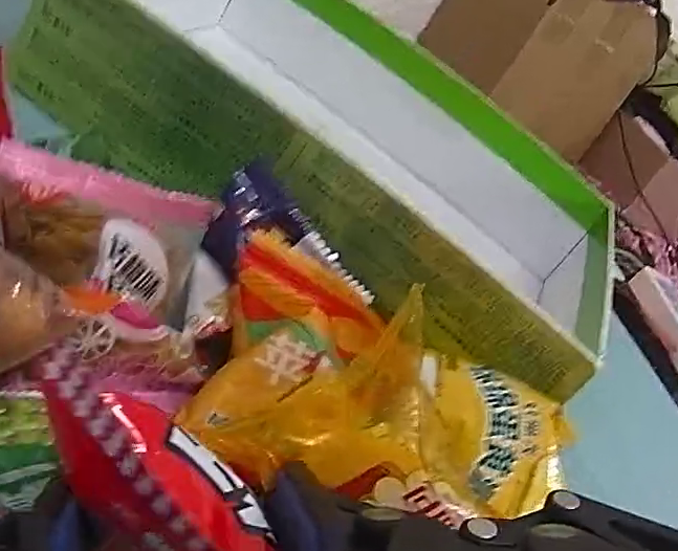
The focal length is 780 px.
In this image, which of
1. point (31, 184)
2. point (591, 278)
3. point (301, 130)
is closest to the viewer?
point (31, 184)

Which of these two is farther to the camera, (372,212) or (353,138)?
(353,138)

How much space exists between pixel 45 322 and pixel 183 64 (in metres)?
0.140

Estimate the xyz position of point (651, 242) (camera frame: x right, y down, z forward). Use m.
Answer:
(0.447, -0.048, 1.051)

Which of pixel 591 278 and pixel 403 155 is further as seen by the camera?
pixel 403 155

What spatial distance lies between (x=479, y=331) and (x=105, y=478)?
0.203 metres

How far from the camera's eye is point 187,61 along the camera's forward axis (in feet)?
0.951

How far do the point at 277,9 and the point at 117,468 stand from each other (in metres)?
0.423

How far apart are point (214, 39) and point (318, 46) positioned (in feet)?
0.218

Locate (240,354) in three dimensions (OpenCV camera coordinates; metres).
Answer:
(-0.029, 0.024, 0.232)

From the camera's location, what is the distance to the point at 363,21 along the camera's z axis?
46.8 centimetres

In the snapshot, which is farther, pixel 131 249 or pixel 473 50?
pixel 473 50

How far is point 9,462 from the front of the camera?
0.158 metres

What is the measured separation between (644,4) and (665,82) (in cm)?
17.0

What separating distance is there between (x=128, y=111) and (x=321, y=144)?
0.085m

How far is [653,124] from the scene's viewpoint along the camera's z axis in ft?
3.505

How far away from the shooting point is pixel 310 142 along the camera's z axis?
0.287m

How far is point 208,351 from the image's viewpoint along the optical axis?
0.244 meters

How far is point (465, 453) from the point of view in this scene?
238mm

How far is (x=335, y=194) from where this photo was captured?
29.2 centimetres

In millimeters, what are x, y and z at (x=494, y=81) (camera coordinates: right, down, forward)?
(188, -227, 897)

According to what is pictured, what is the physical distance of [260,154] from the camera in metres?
0.296

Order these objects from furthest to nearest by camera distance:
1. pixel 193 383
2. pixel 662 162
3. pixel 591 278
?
pixel 662 162, pixel 591 278, pixel 193 383
